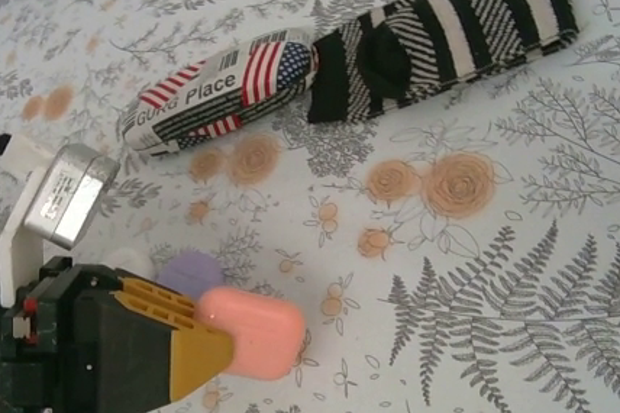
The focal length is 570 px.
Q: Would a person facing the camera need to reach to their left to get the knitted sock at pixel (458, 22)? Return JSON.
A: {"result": "yes"}
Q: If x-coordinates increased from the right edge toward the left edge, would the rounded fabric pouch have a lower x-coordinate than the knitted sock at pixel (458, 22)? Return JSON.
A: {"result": "no"}
